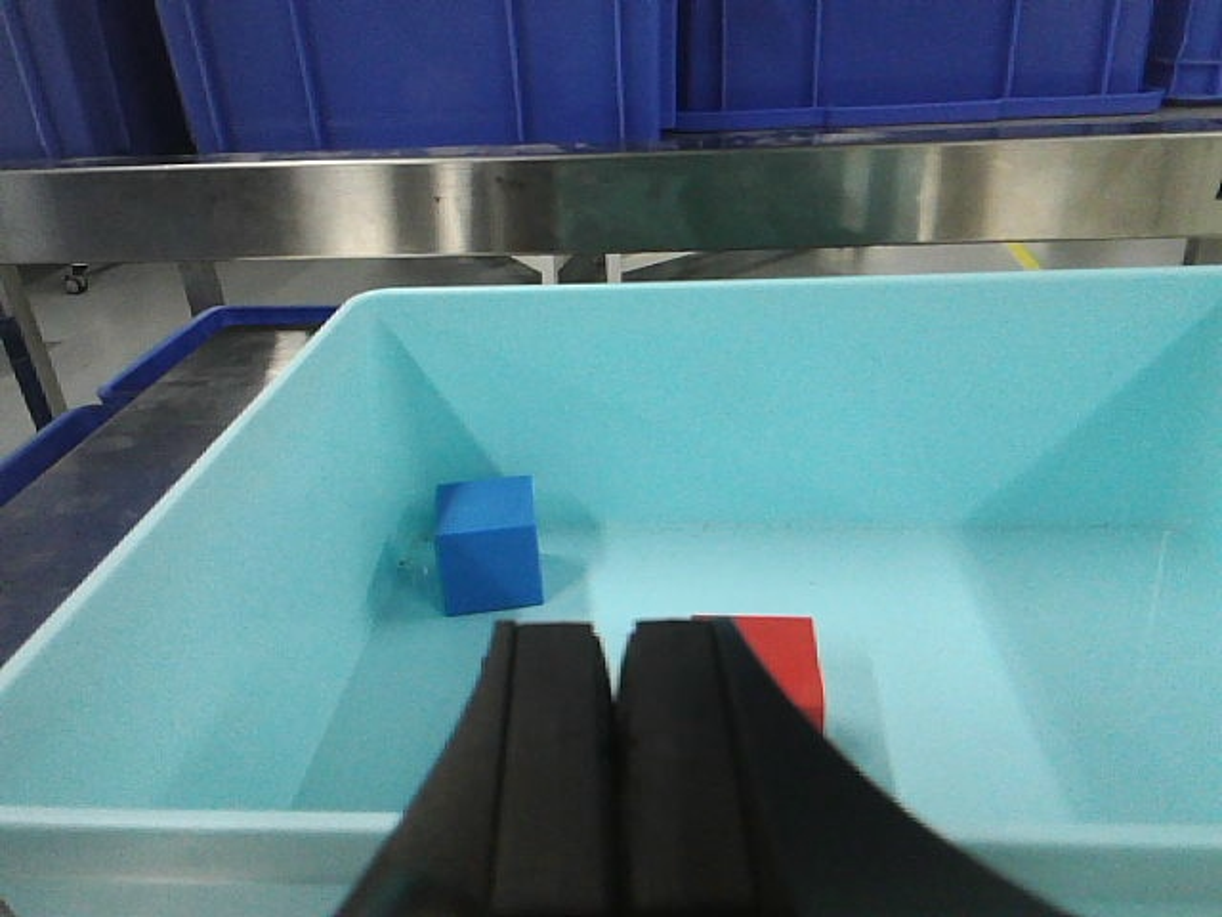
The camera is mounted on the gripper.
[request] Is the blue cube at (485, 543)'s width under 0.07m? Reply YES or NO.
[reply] YES
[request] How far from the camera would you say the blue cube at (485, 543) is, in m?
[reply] 0.317
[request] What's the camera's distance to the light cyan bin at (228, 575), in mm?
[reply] 238
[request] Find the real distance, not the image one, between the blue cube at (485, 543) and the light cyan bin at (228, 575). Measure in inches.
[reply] 3.8
